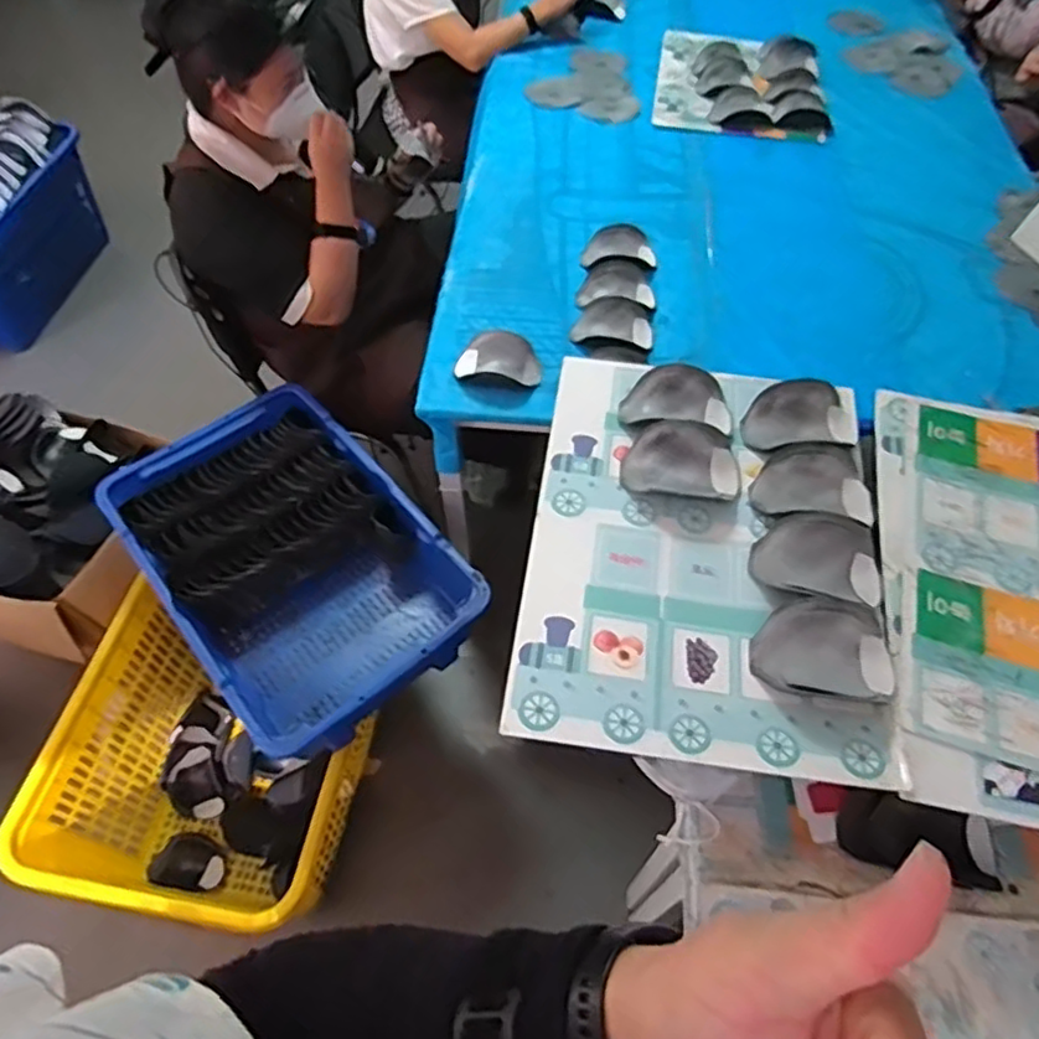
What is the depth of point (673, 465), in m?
0.87
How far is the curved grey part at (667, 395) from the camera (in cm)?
94.9
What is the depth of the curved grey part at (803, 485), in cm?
87.1
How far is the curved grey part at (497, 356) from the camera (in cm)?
124.3
